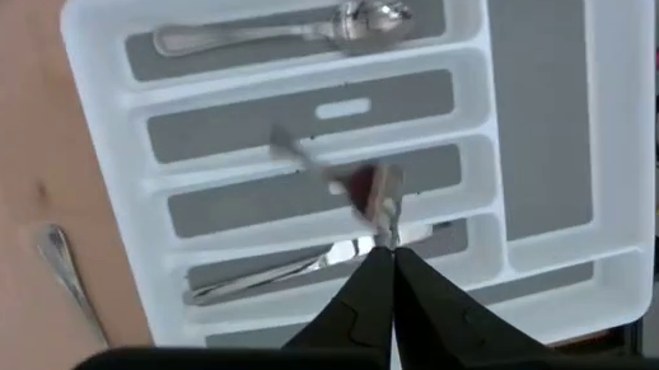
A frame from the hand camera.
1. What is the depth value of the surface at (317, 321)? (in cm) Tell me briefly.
6.6 centimeters from the camera.
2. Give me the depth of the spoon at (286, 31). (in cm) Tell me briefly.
29.6 centimeters.
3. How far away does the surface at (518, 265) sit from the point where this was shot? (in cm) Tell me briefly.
Around 32.2 centimeters.
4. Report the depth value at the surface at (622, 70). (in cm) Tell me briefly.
Depth: 30.5 centimeters.
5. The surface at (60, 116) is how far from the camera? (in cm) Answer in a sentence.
It's 30.3 centimeters away.
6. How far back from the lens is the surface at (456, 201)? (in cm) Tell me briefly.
31.5 centimeters.
